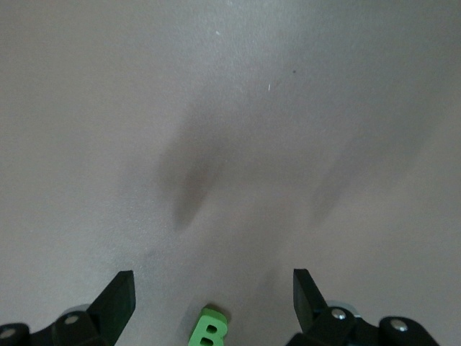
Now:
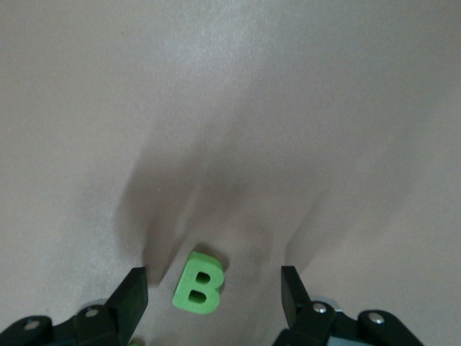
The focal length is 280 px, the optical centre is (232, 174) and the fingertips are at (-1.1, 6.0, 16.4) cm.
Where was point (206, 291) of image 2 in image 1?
[213, 338]
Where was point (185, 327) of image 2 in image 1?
out of view
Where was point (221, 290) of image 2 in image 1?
[225, 338]
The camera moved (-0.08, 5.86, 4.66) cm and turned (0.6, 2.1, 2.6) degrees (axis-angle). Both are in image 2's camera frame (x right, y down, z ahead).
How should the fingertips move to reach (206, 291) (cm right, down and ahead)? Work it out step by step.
Match in image 1: (213, 338)
Lens distortion: small
With the camera's turn undone = (213, 338) rotated by (-0.6, -2.1, -2.6) degrees = (210, 343)
Disparity in y = 343 - 291 = 52 px
Pixels from centre = 343 - 174 = 169 px
Depth = (focal length · move down - pixels from centre · move ahead) / disparity = (280 · 5.86 - 169 · 4.66) / 52 = (1640.8 - 787.54) / 52 = 853.26 / 52 = 16.4 cm
Right of the camera = (x - centre x) · depth / focal length = (206 - 232) · 16.4 / 280 = -1.5 cm
Down from the camera = (y - centre y) · depth / focal length = (291 - 174) · 16.4 / 280 = 6.9 cm
Offset = (right, down, depth) - fingertips = (-1.5, 6.9, 16.4) - (-1.1, 6.0, 16.4) = (-0.4, 0.9, 0.0) cm
Between the fingers? yes
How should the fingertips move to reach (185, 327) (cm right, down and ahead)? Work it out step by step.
Match in image 1: out of view, so can't triangulate
Depth by eye ≈ 16.5 cm
Right of the camera = (x - centre x) · depth / focal length = (185 - 232) · 16.5 / 280 = -2.8 cm
Down from the camera = (y - centre y) · depth / focal length = (327 - 174) · 16.5 / 280 = 9.0 cm
Offset = (right, down, depth) - fingertips = (-2.8, 9.0, 16.5) - (-1.1, 6.0, 16.4) = (-1.7, 3.0, 0.1) cm
Between the fingers? no
